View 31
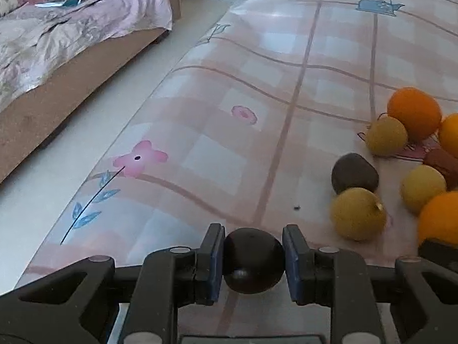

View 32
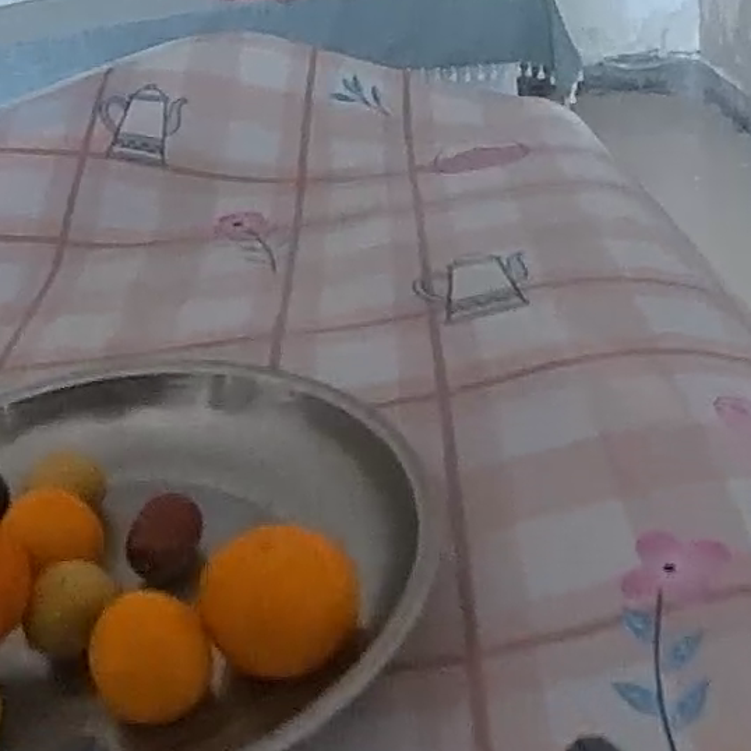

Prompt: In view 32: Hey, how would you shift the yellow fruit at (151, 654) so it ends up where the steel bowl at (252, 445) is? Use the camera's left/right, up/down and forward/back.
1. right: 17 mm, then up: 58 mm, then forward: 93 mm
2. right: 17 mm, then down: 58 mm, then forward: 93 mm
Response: 1

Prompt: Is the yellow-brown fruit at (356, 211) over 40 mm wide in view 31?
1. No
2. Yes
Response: 1

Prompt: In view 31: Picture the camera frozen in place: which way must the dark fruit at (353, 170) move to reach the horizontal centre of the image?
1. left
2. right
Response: 1

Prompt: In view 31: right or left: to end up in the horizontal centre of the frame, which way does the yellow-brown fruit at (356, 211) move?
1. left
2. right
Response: 1

